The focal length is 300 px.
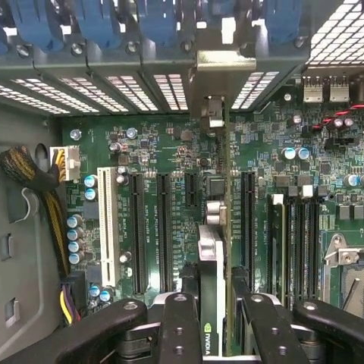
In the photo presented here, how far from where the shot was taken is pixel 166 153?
0.221 meters

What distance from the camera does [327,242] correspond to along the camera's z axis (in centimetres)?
21.7

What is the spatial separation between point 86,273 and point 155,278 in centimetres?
5.3

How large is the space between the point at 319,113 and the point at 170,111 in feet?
0.353

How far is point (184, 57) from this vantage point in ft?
0.363

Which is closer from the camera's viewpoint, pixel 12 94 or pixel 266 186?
pixel 12 94

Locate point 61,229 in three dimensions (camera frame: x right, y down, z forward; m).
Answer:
(-0.087, 0.034, 0.218)

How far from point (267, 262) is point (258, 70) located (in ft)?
0.489

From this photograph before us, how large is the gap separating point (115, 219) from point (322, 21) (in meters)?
0.174

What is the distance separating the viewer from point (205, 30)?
10.8 cm

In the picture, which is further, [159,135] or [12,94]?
[159,135]

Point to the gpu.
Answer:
[211,253]

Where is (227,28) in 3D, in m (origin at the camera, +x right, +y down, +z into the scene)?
(0.016, -0.056, 0.108)

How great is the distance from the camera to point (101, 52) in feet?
0.365

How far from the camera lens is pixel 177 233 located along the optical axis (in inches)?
8.78

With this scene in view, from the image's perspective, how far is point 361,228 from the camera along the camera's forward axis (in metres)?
0.214

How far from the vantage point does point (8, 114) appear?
174 millimetres

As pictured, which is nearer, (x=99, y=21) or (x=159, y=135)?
(x=99, y=21)

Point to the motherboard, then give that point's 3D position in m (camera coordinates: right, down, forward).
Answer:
(158, 152), at (-0.017, -0.021, 0.221)
